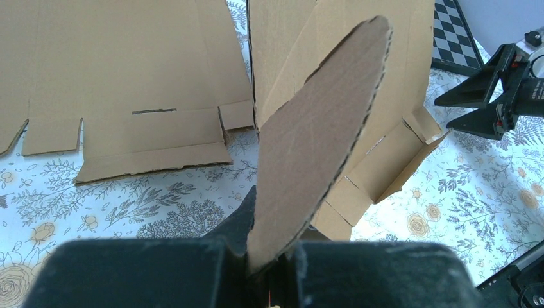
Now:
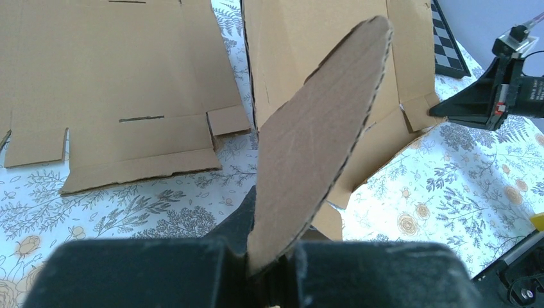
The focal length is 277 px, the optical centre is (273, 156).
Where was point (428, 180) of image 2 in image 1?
[440, 181]
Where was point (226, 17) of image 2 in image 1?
[239, 10]
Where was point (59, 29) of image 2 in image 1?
[75, 20]
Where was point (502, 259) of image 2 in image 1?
[514, 264]
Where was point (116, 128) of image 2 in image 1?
[129, 120]
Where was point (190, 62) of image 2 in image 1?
[203, 56]
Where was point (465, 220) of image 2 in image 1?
[477, 223]
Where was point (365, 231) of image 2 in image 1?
[374, 230]
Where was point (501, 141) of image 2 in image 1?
[517, 144]
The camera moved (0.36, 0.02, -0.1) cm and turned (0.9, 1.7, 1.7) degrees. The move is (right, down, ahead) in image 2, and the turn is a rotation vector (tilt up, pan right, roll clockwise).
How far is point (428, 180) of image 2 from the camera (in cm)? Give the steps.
Same point in image 1: (440, 181)
Lens distortion: small
Without the rotation = (440, 181) rotated by (-0.9, -1.7, -1.7) degrees = (430, 180)
Shift in x = 430 - 428 = 2 px, too small to triangulate
Depth ~ 47.6 cm
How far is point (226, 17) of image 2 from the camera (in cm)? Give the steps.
Same point in image 1: (239, 10)
Lens distortion: small
Without the rotation = (239, 10) rotated by (-0.9, -1.7, -1.7) degrees = (227, 16)
Shift in x = 227 - 226 = 1 px, too small to triangulate
Depth ~ 54.1 cm
